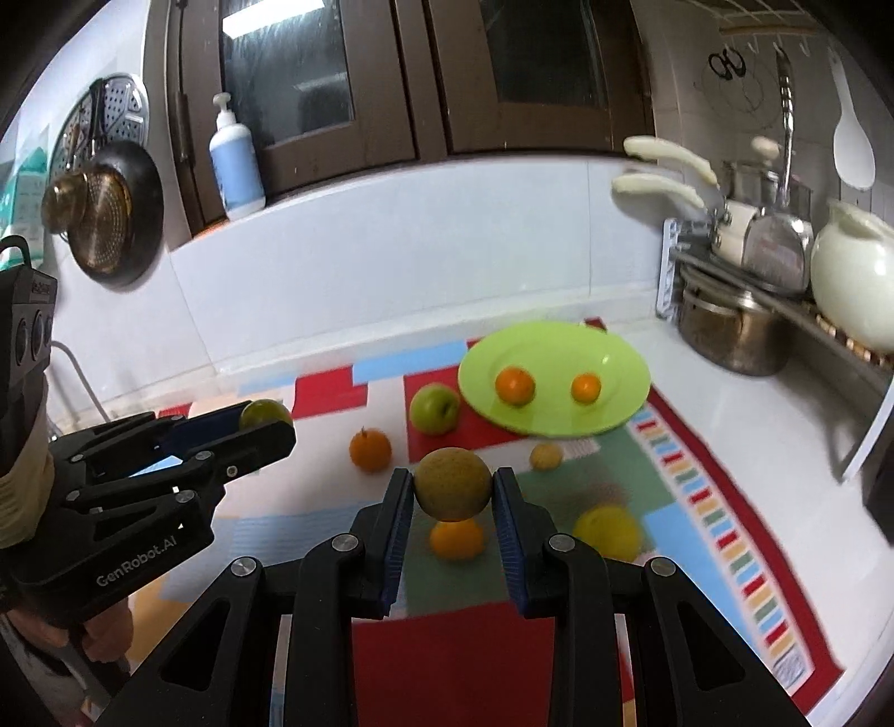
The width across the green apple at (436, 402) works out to 4.7cm.
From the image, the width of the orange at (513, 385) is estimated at 4.2cm.
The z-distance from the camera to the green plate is 42.6cm.
